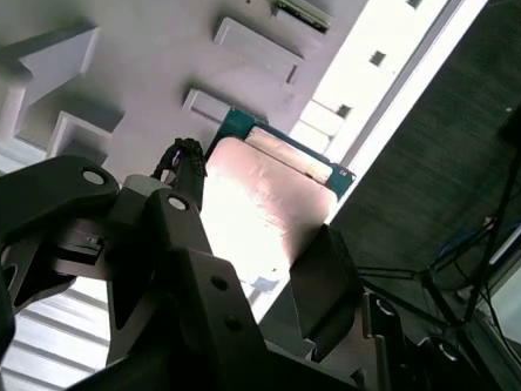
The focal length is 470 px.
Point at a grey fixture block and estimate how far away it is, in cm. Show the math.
Location: (235, 36)
Endpoints: (218, 27), (296, 71)
Size in the image = √((296 - 218)² + (71 - 27)²) = 90 px
True size ≈ 5.5 cm
Distance from the camera = focal length · true size / size in the image = 470 · 5.5 / 90 = 28.7 cm
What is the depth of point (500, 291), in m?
1.247
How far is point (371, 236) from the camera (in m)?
1.317
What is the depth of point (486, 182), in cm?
123.6
